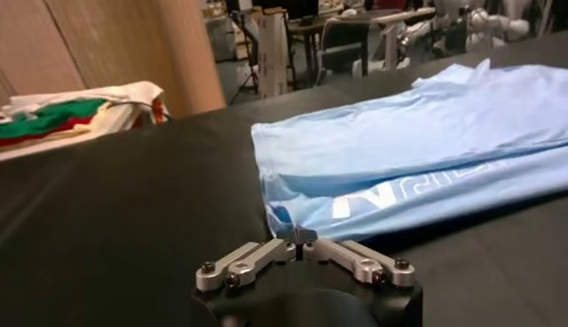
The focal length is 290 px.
[request] How far back from the lens is point column 232, row 49 in centimeters? Roughly is fine. Answer in a sentence.
[reply] The camera is separated from point column 232, row 49 by 553cm.
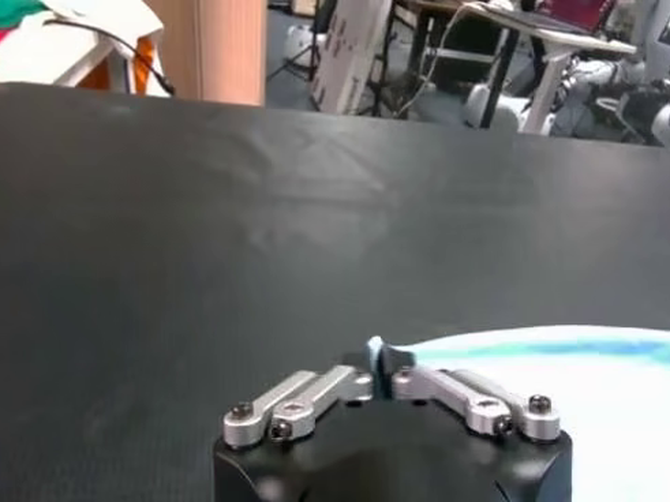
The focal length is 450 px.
[request] How far back from the lens is the shirt seen at column 605, row 411 in centimeters? Roughly is fine. Answer in a sentence.
[reply] The camera is separated from the shirt seen at column 605, row 411 by 23cm.
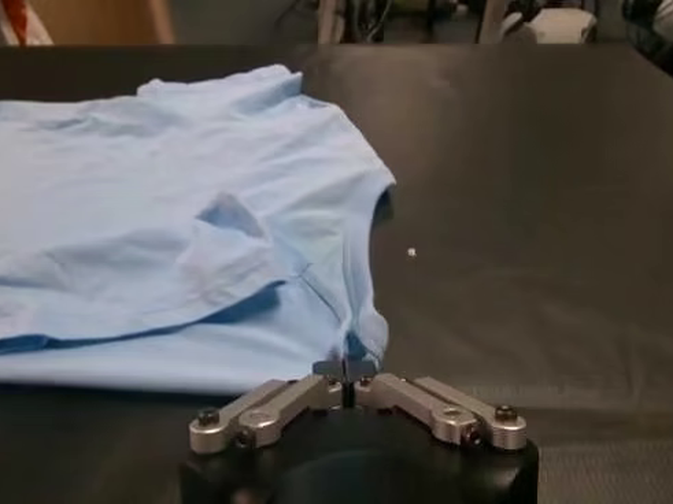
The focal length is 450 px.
[request] How far back from the lens is point column 266, row 26 in centimeters? Roughly is fine. Answer in a sentence.
[reply] The camera is separated from point column 266, row 26 by 315cm.
